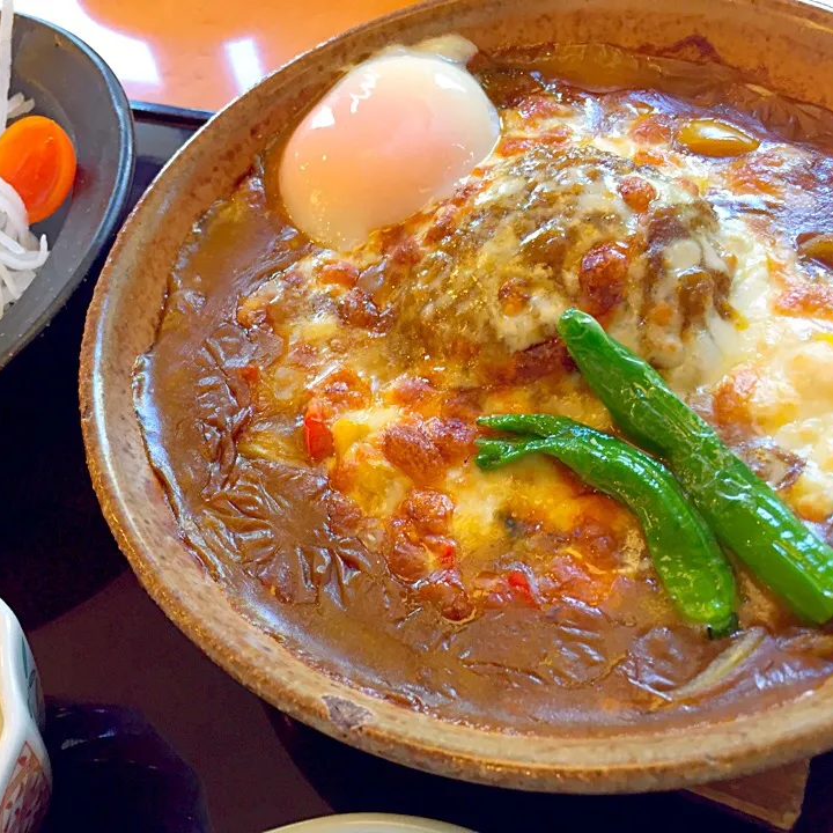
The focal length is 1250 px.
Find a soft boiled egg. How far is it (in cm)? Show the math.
Pixel: (385, 142)
Edge pixels: (290, 219), (471, 75)
Size in the image = √((471 - 290)² + (219 - 75)²) = 231 px
True size ≈ 5.5 cm
Distance from the camera = focal length · true size / size in the image = 1250 · 5.5 / 231 = 29.8 cm
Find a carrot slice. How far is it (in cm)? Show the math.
Pixel: (36, 164)
Edge pixels: (21, 119), (51, 214)
Size in the image = √((51 - 21)² + (214 - 119)²) = 100 px
True size ≈ 2.7 cm
Distance from the camera = focal length · true size / size in the image = 1250 · 2.7 / 100 = 33.8 cm
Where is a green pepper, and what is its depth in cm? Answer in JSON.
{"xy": [715, 479], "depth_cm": 23.2}
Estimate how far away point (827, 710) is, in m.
0.20
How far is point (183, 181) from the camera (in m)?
0.29
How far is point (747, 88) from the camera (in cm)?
29.6
